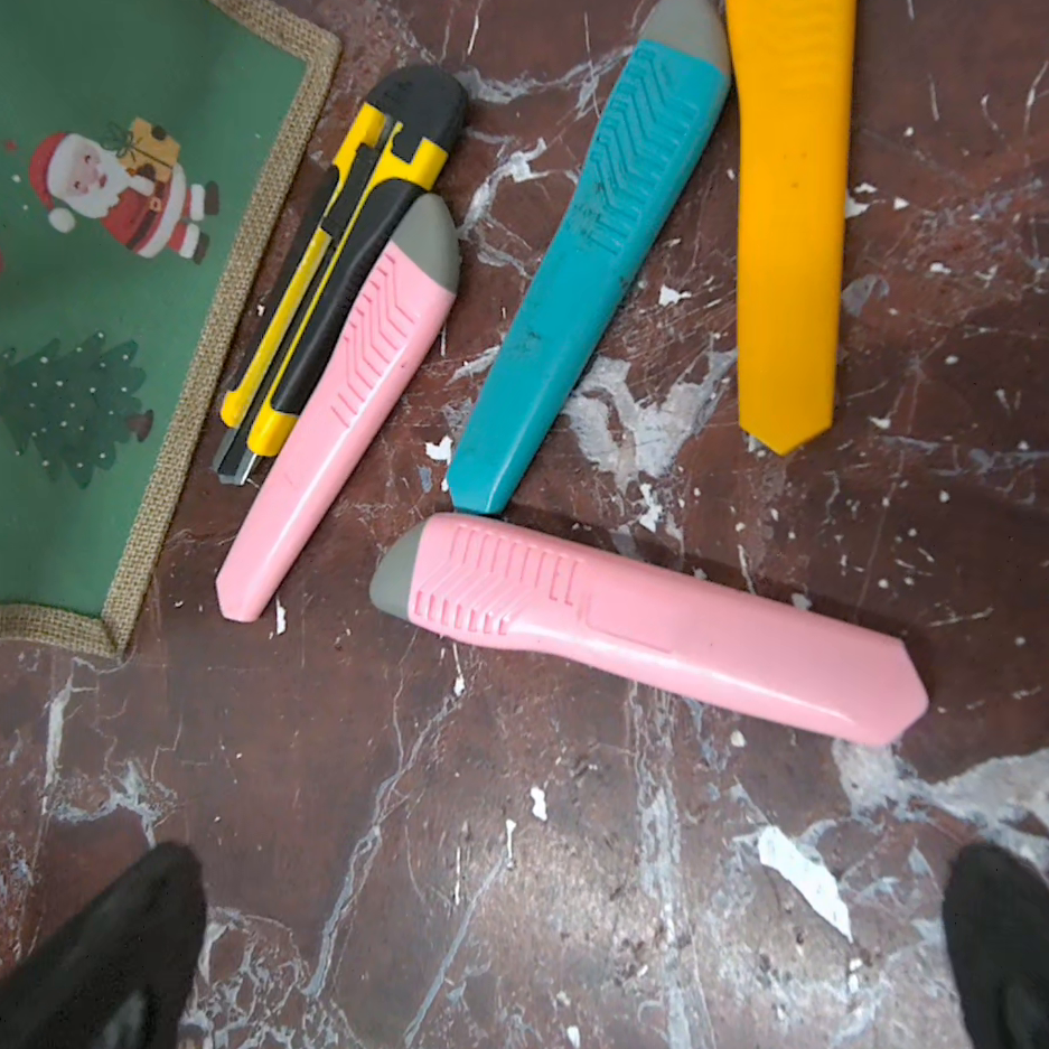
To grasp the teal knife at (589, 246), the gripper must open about 2.7 centimeters.
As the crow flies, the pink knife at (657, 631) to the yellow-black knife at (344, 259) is 16.1 centimeters.
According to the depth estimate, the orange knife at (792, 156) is 19.5 centimeters from the camera.
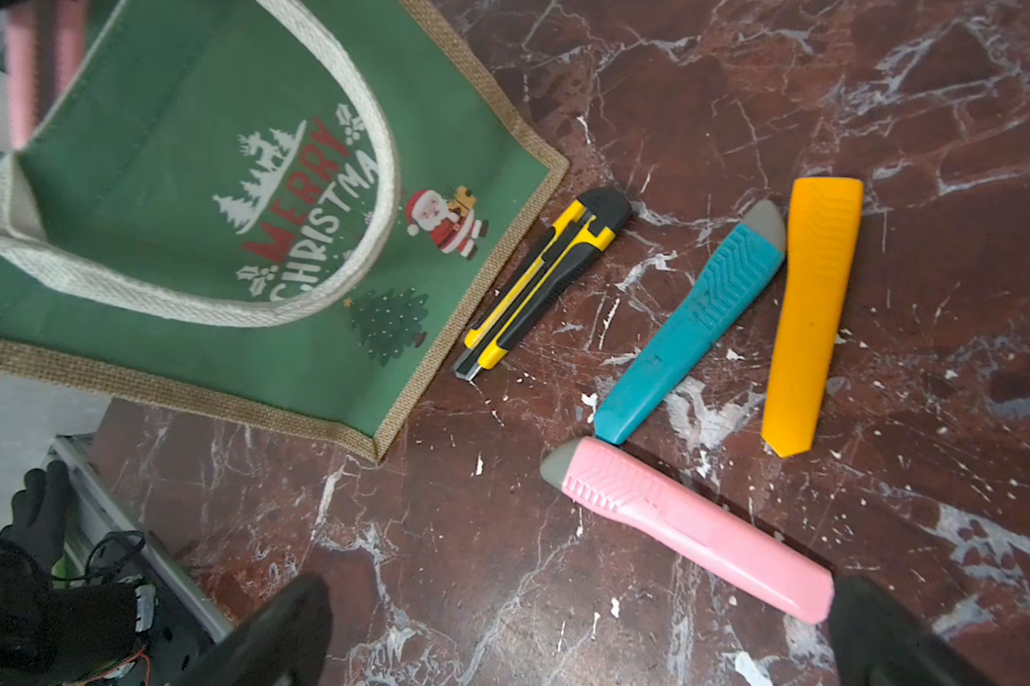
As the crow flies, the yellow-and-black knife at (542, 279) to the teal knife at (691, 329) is 10.5 centimeters.
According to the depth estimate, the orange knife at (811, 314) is 26.0 centimeters from the camera.
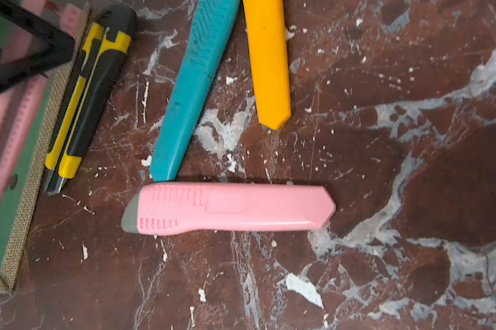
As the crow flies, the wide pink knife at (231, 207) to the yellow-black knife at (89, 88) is 16.4 centimeters.
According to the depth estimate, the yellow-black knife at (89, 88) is 30.2 centimeters from the camera.
